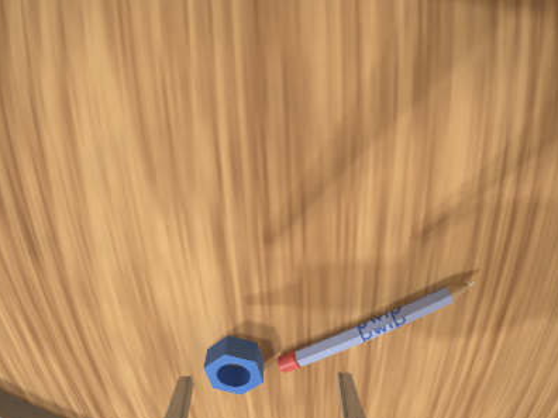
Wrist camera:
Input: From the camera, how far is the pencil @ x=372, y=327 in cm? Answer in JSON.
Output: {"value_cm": 18.1}
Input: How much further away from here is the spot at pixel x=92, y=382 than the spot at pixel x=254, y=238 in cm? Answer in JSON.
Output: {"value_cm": 4.1}
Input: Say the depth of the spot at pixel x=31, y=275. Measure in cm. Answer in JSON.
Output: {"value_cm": 18.0}
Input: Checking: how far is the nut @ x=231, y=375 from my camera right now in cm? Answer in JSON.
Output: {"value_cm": 19.6}
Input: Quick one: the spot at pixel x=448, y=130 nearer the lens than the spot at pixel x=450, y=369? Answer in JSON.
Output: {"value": true}
